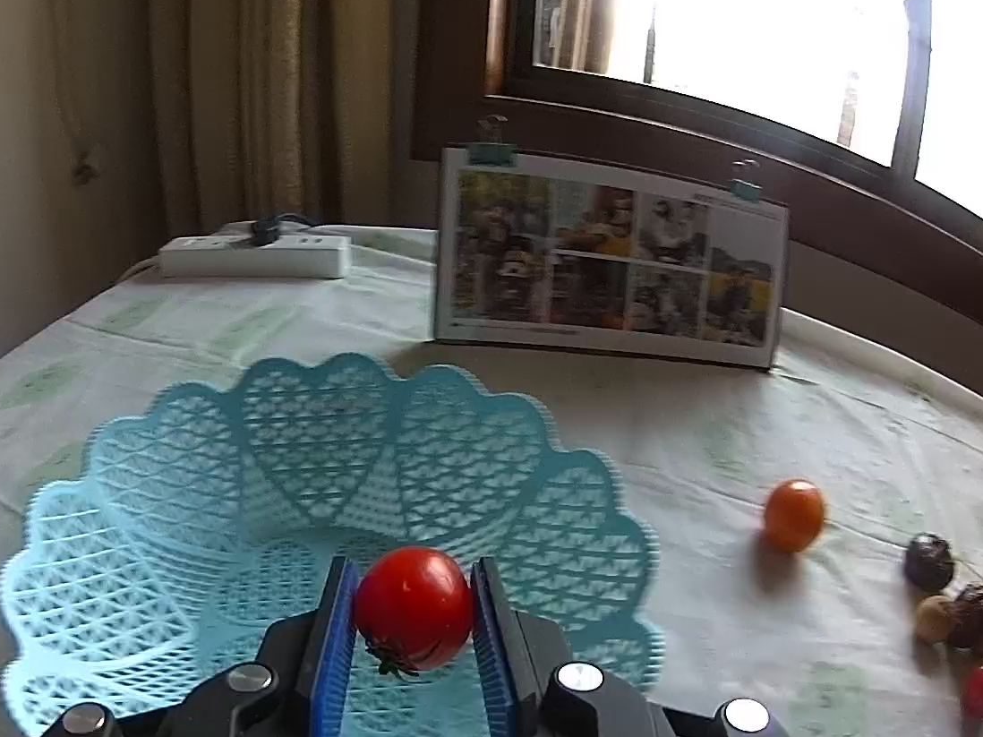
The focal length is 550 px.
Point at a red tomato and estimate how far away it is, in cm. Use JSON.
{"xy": [413, 608], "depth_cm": 10.7}
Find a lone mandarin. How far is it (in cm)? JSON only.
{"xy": [794, 514], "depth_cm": 22.5}
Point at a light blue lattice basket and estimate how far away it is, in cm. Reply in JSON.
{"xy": [201, 532], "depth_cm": 22.4}
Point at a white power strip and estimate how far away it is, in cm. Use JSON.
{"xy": [254, 258], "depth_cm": 48.0}
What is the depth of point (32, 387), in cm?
32.9
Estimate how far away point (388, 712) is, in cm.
17.3
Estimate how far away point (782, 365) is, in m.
0.404
